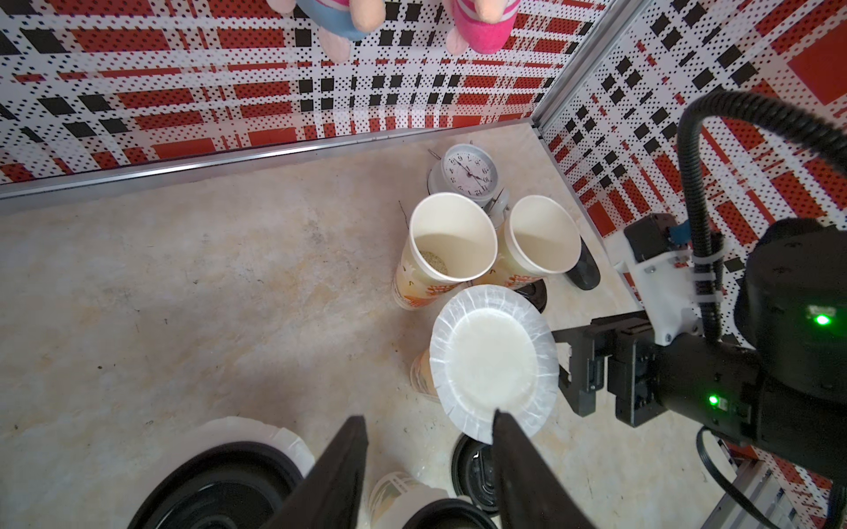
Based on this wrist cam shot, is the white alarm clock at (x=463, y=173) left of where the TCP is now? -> no
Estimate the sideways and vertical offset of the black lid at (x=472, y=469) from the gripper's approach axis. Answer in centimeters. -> You'd move 5.3 cm right and 28.2 cm down.
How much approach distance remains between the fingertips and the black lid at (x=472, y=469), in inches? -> 5.9 in.
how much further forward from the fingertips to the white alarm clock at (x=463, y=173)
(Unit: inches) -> That'd be 17.0 in.
